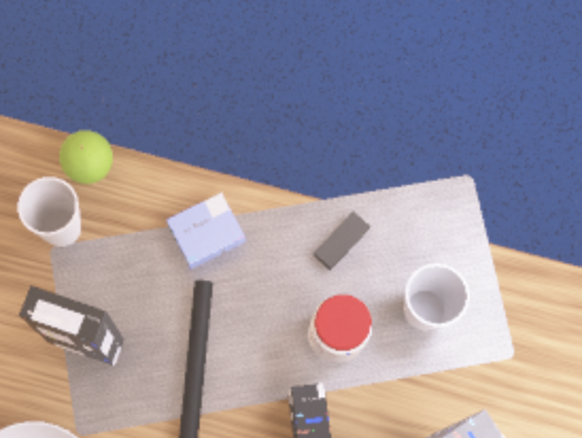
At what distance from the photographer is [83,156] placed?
53.48 inches

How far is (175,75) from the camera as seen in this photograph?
2202mm

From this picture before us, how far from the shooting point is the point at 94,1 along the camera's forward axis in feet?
7.36

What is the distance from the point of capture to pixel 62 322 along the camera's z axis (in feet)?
3.84

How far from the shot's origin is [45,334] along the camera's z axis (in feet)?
4.16
